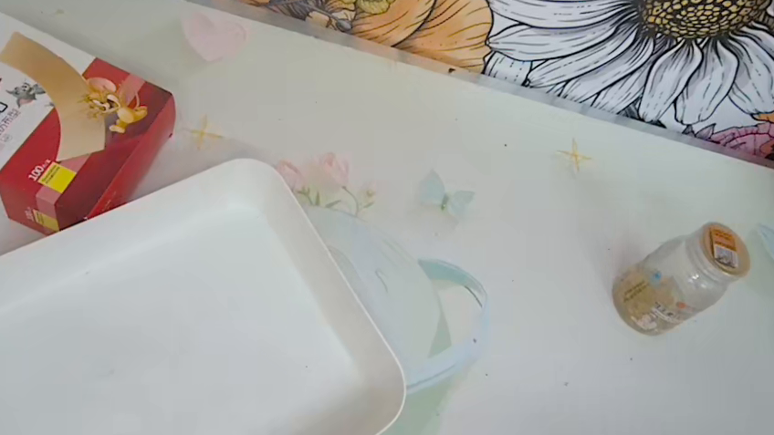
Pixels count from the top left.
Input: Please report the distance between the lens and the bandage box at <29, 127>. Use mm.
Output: The depth is 374 millimeters.
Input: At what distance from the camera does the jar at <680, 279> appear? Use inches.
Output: 17.2 inches, roughly.
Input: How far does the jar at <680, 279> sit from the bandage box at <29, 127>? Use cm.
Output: That's roughly 44.1 centimeters.
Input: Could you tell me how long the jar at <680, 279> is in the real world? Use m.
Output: About 0.103 meters, I think.
